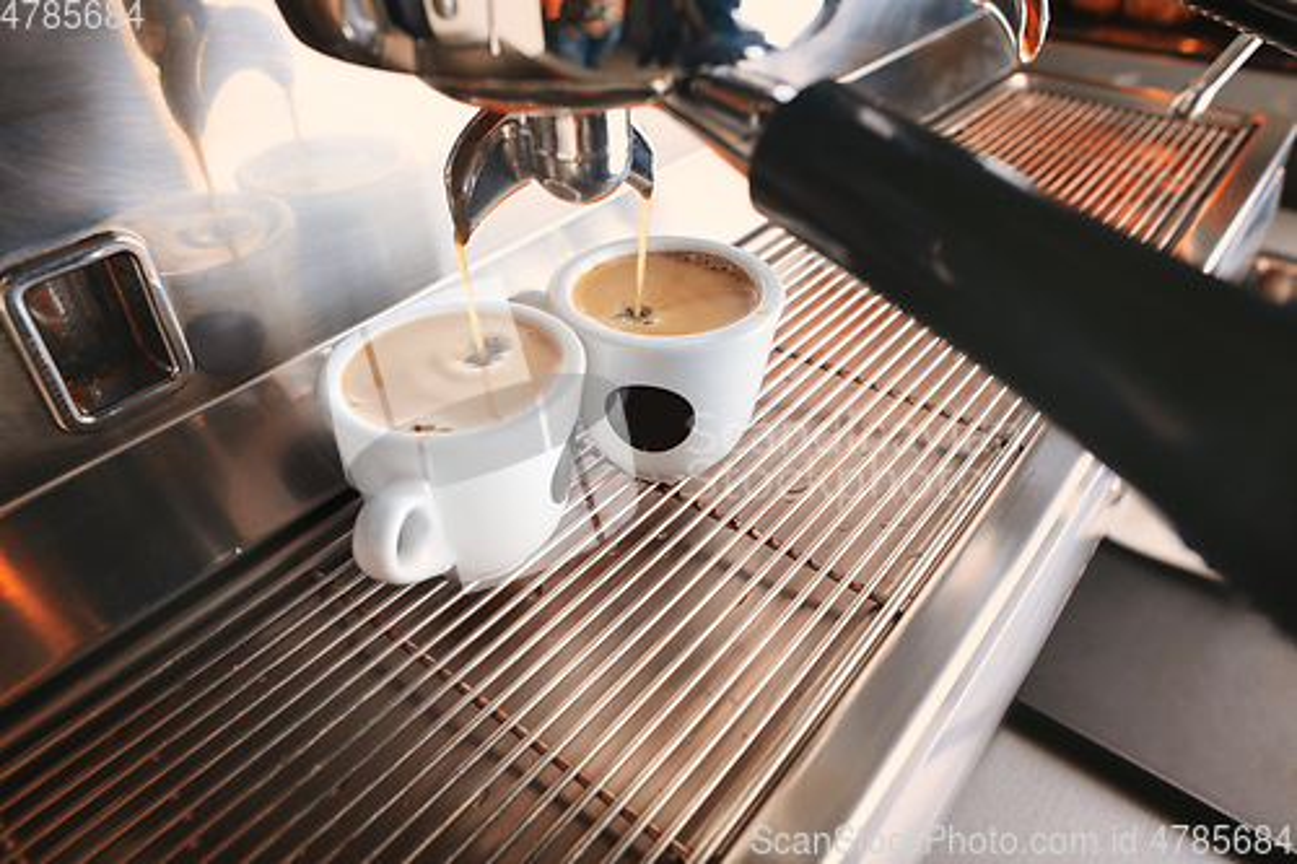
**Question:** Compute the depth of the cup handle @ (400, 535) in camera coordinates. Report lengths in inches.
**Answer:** 11.7 inches

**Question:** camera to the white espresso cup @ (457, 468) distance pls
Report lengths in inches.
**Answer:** 11.5 inches

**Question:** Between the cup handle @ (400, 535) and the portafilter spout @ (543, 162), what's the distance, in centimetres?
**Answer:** 11.0 centimetres

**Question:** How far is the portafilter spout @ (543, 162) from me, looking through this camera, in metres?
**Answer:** 0.272 metres

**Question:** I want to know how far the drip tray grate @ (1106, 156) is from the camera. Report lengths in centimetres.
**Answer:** 57.9 centimetres

